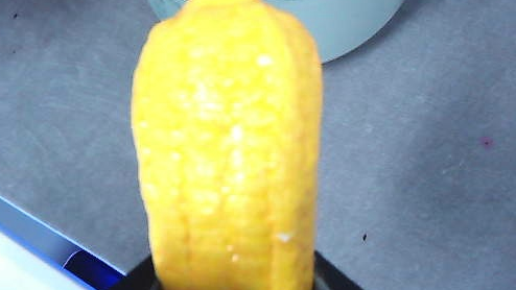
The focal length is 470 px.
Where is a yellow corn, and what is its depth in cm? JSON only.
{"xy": [228, 96], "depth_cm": 9.1}
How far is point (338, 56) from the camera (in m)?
0.43
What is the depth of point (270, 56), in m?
0.09
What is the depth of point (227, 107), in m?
0.09
